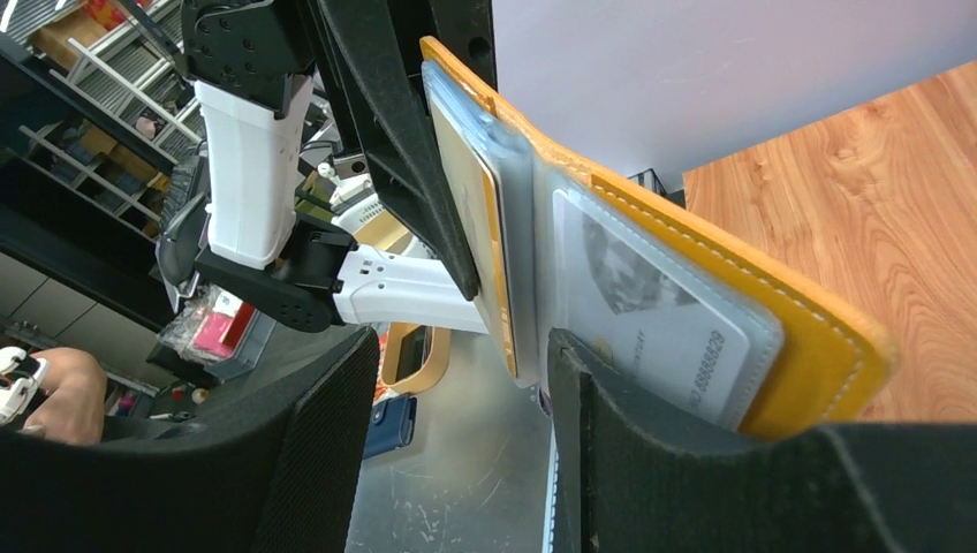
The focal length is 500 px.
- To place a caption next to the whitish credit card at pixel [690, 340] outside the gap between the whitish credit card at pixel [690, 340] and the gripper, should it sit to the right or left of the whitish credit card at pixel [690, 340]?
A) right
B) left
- A
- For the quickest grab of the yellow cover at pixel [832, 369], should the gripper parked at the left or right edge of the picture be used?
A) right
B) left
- A
